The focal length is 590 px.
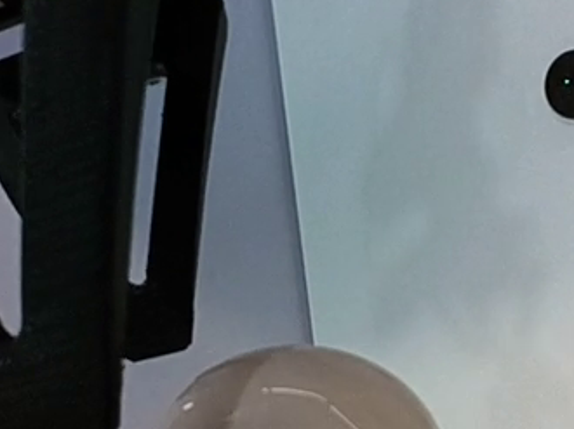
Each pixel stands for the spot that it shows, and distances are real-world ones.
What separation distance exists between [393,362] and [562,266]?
0.702 ft

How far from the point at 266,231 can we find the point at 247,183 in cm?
6.5

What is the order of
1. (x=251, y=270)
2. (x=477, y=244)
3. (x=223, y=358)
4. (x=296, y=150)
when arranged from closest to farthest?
(x=477, y=244)
(x=223, y=358)
(x=251, y=270)
(x=296, y=150)

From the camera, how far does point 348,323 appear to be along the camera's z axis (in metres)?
0.62

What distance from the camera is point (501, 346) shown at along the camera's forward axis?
17.13 inches

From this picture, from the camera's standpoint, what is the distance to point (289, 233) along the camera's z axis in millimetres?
734

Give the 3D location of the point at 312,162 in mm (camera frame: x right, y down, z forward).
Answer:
(30, -63, 709)

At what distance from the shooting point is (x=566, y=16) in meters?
0.39

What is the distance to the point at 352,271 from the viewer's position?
24.52 inches

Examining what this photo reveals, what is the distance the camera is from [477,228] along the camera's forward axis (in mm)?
467

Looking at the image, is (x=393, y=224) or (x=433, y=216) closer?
(x=433, y=216)

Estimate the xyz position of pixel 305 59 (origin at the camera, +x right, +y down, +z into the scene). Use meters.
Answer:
(0.023, -0.197, 0.739)

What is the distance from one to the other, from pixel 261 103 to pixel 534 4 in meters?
0.43

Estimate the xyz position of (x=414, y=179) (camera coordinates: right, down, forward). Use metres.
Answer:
(0.119, -0.032, 0.541)

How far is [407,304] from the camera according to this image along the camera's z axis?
0.54 m

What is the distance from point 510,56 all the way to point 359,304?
0.970ft

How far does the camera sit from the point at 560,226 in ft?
1.29

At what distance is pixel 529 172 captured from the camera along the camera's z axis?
42.1 centimetres

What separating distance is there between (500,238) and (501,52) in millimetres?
151

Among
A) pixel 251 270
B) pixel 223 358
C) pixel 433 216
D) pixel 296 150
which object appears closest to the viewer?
pixel 433 216

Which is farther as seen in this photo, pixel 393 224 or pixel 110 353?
pixel 393 224

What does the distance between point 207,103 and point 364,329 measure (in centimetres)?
50.6
